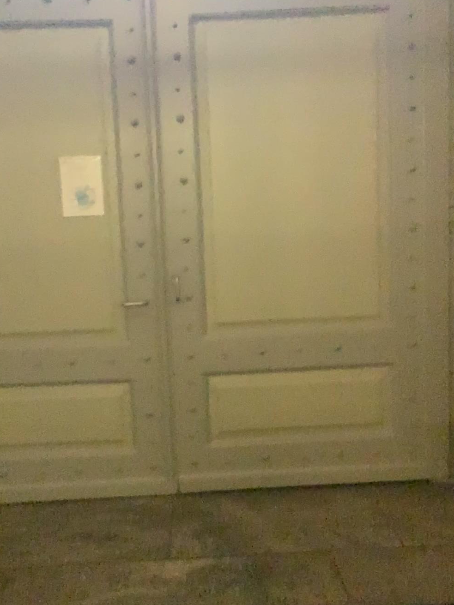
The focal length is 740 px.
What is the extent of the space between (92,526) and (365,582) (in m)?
1.35

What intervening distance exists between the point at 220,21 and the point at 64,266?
1.48 meters

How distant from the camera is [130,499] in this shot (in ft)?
12.9

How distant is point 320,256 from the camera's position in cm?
391

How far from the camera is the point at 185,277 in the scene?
3884 millimetres

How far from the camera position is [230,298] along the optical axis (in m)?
3.92

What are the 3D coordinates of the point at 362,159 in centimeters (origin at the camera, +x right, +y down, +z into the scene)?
(70, -74, 386)

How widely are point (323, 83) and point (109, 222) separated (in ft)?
4.29

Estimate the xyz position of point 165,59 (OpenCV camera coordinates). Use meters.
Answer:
(-0.31, -1.22, 3.74)

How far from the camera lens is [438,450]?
13.2ft

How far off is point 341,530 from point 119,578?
41.2 inches

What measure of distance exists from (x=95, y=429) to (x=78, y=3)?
219 cm

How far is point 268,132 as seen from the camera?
150 inches

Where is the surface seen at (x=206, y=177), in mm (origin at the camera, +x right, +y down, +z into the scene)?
(-106, -647, 3833)

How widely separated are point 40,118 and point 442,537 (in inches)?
110

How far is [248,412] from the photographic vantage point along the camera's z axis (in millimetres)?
3988

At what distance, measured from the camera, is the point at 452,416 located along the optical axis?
4.00 meters

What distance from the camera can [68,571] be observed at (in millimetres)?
3123
